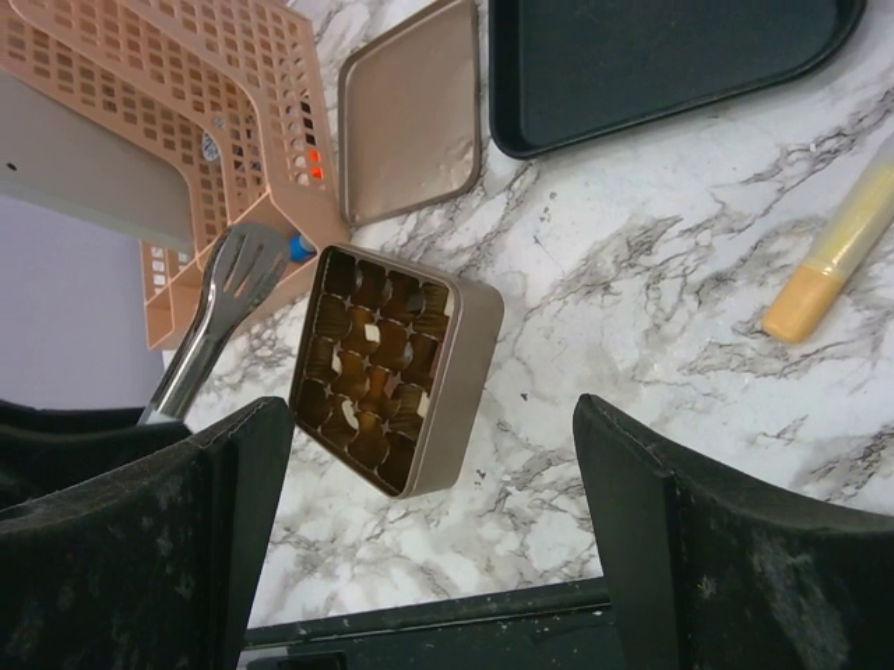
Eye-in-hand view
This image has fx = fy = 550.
In the pointing direction, the distance still to close between the jaws and the tin at pixel <468, 363> is 0.18 m.
Lining my fingers up with the tin at pixel <468, 363> takes a sideways move of 0.02 m right.
